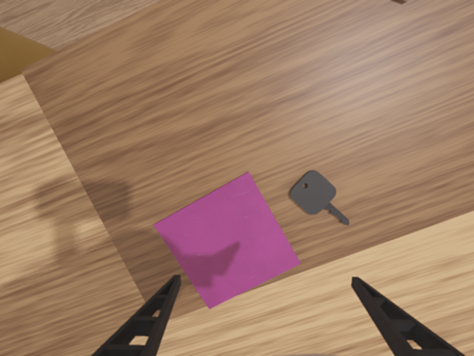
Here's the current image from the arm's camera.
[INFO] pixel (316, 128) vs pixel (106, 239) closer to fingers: pixel (316, 128)
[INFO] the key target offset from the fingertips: right 46 mm, up 8 mm, forward 96 mm
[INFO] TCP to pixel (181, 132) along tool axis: 100 mm
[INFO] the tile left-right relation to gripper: left
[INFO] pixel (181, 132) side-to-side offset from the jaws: left 54 mm
